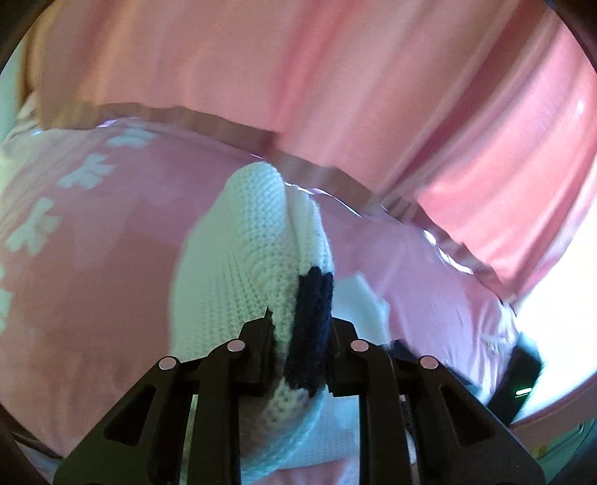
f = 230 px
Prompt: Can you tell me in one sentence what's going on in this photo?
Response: A black gripper is pinching a pale knitted fabric item with a dark band, above a pink fabric surface with light bow-like shapes on it.

Prompt: What distance is there between the white knitted garment at pixel <243, 269> and the spot at <167, 87>?
Response: 45.6cm.

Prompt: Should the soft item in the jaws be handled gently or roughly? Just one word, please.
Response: Gently

Prompt: Is it the white knitted garment at pixel <243, 269> or the spot at <110, 142> that's closer to the camera?
Response: The white knitted garment at pixel <243, 269>.

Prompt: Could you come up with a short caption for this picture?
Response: Gripper grasping pale knitwear

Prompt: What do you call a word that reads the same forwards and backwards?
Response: A palindrome

Prompt: How far does the camera sit from the spot at <167, 87>?
Response: 32.7cm.

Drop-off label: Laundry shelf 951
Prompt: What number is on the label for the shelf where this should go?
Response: The label says shelf 951.

